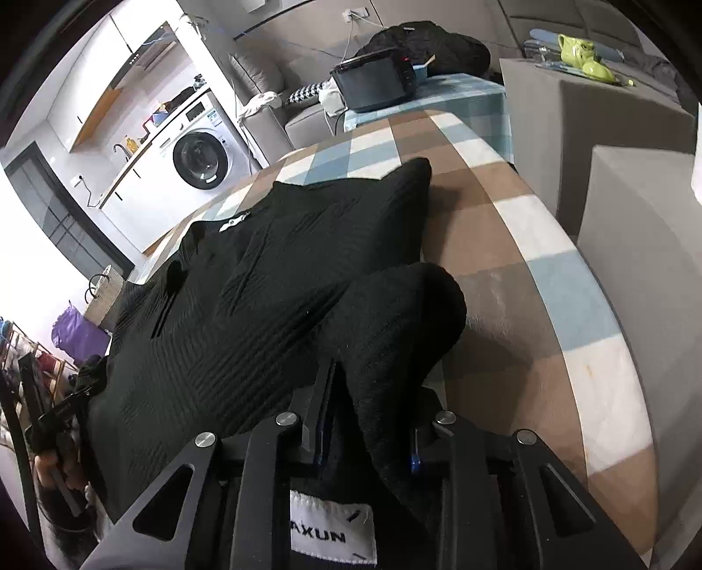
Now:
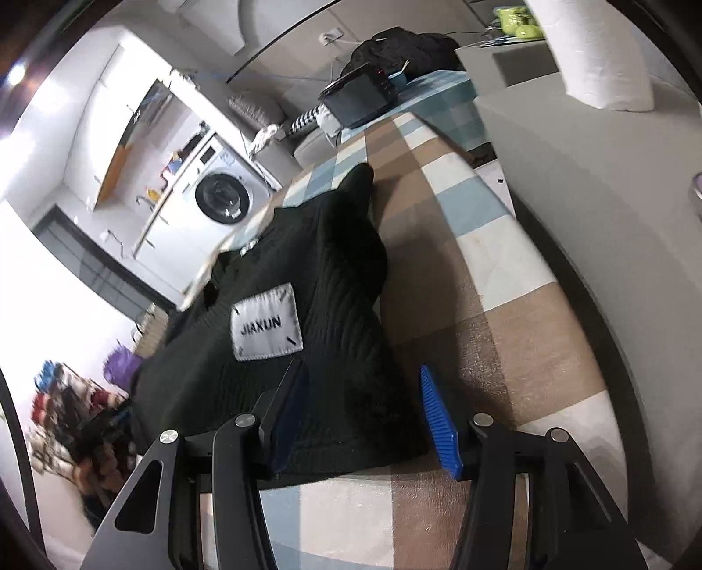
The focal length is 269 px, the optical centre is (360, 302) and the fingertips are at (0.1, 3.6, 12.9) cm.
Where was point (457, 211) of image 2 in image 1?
[562, 306]
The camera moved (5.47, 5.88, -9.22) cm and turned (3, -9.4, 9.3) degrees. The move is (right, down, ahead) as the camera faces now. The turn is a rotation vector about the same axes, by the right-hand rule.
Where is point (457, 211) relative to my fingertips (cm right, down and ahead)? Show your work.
In image 1: (562, 306)
Lens distortion: too large to triangulate
Depth by eye ≈ 19.2 cm
Right of the camera ≈ 7.5 cm
Down from the camera ≈ -7.1 cm
From the fingertips = (right, down, depth) - fingertips = (7.5, -7.1, 19.2) - (0.1, 3.6, 12.9) = (7.4, -10.7, 6.3) cm
Between the fingers? no
